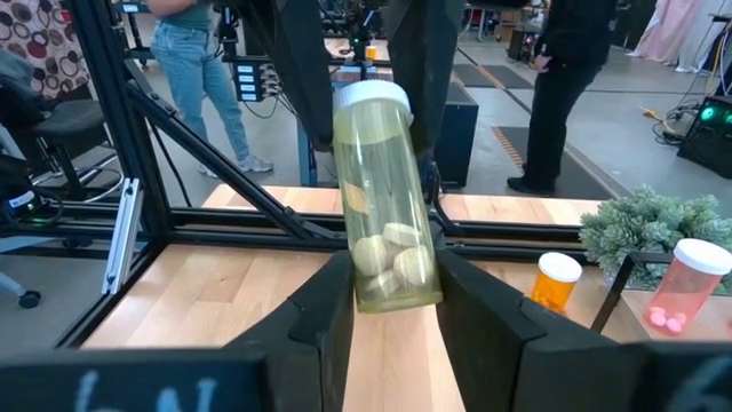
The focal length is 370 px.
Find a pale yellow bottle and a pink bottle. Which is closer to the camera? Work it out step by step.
Pale yellow bottle: at (384, 213), depth: about 9.9 cm
Pink bottle: at (700, 267), depth: about 21.4 cm
Depths: 9.9 < 21.4
Closer to the camera: pale yellow bottle
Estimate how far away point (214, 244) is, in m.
0.55
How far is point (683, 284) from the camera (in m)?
0.23
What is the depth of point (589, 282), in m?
0.49
